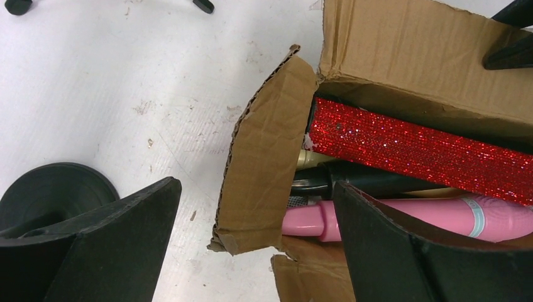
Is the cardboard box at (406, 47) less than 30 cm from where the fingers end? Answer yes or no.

Yes.

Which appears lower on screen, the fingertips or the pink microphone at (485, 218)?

The pink microphone at (485, 218) is lower in the image.

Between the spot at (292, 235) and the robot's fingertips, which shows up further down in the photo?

The spot at (292, 235) is further down in the photo.

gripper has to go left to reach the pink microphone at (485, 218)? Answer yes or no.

No.

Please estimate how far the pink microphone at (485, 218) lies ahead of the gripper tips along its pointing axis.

I'd say 2.2 cm.

